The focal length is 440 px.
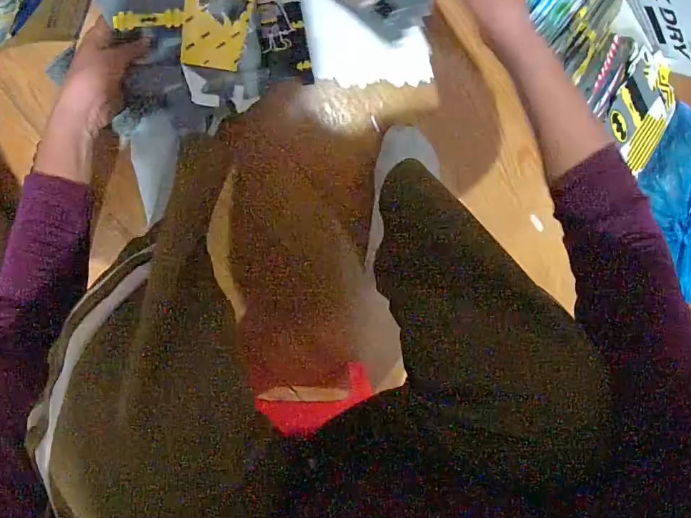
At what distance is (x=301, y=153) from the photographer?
541mm

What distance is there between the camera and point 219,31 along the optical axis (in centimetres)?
39.3

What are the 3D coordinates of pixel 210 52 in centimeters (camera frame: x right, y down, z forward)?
(-13.2, -21.1, 39.6)

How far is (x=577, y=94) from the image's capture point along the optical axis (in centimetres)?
30.3

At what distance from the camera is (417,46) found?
50.2 cm

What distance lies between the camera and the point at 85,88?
0.30m

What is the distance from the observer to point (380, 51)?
0.49 metres

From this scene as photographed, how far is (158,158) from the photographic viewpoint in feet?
1.57

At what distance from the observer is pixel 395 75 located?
512mm

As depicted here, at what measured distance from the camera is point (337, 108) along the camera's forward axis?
1.700 ft
